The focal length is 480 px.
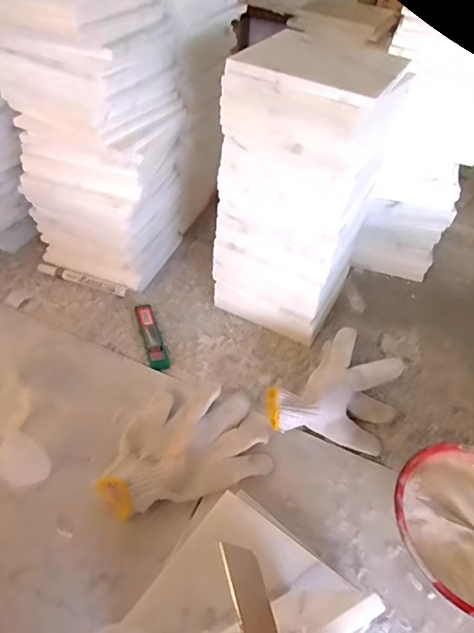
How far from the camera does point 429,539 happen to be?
0.451 m

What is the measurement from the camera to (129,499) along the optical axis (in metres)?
0.454

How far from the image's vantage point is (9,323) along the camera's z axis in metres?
0.652

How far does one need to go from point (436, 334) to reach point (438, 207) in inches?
7.50

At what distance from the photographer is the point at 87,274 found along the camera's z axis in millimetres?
707

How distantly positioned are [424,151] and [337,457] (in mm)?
427

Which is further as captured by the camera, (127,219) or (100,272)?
(100,272)

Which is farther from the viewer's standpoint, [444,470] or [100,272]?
[100,272]

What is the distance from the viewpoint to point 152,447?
50.3cm

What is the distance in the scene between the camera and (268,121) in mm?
488

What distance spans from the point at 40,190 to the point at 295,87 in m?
0.354

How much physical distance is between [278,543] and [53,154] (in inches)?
19.76

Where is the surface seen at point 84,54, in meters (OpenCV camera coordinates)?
(-0.156, -0.267, 0.490)

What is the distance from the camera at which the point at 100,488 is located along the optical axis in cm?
47.3

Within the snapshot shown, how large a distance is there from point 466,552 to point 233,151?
0.462m

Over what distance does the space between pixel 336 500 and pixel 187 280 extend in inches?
15.38

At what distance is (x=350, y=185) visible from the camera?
0.493m

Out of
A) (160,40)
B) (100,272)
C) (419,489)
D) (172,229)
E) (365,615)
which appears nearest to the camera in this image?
(365,615)

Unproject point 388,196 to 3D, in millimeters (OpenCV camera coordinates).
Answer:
(226, -178, 717)

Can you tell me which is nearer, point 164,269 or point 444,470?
point 444,470

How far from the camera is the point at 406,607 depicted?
43.9 cm

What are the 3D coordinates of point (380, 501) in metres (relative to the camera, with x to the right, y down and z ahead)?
(0.151, 0.195, 0.505)

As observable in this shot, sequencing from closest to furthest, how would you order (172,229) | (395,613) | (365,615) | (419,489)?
(365,615) < (395,613) < (419,489) < (172,229)
